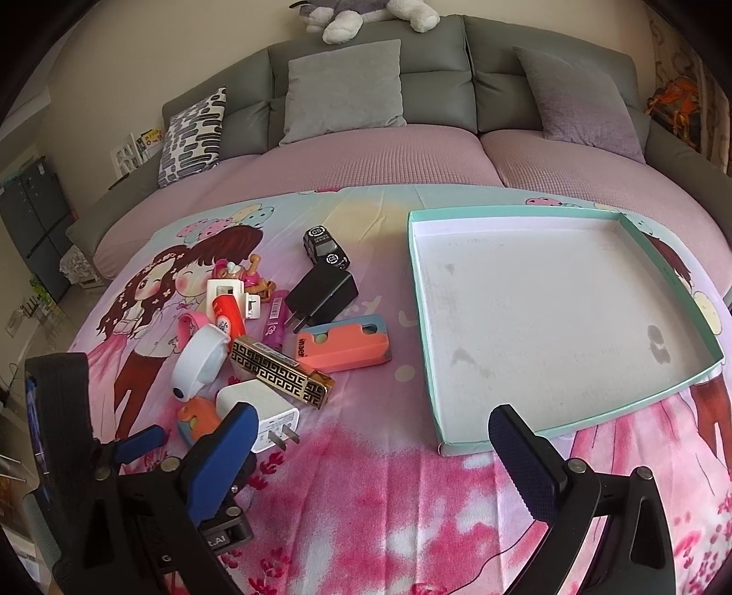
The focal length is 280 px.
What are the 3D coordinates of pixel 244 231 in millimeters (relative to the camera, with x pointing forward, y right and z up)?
(367, -186, 134)

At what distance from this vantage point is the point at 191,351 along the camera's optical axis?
0.529 ft

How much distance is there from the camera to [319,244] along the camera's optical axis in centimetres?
27.0

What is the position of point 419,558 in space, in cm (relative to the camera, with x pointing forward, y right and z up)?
(11.2, 2.6, -12.7)

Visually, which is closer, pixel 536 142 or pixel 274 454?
pixel 274 454

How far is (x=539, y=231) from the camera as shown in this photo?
26.7 cm

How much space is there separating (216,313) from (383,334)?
14.4 cm

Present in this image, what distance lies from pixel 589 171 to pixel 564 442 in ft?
1.85

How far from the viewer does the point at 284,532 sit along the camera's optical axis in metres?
0.13

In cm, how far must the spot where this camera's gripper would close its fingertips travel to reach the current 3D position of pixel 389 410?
5.5

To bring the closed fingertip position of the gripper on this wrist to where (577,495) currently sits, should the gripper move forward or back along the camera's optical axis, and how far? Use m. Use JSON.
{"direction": "back", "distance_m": 0.081}

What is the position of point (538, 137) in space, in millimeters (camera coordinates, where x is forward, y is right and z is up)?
(548, 463, 513)

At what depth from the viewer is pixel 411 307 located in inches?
9.19

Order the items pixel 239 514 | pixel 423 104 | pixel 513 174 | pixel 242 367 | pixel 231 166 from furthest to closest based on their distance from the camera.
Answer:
pixel 231 166 → pixel 423 104 → pixel 513 174 → pixel 242 367 → pixel 239 514

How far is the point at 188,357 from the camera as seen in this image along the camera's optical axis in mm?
160

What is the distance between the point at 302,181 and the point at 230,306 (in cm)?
37.8

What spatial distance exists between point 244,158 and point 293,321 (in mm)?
1026

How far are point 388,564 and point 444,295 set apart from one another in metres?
0.20

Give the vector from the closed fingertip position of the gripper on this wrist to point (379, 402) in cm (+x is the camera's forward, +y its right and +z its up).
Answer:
(5.5, 0.5, -1.6)

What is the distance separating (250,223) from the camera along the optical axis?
1.261 ft

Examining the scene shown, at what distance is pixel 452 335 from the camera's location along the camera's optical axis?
205 millimetres

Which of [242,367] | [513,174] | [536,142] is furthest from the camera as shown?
[536,142]

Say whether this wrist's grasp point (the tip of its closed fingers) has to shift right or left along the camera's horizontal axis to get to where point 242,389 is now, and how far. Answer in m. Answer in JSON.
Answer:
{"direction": "left", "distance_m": 0.084}

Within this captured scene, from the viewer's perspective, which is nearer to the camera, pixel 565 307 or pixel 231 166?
pixel 565 307

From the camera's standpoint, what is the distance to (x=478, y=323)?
207 millimetres

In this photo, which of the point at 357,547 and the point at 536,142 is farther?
the point at 536,142

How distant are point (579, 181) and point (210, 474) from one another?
616mm
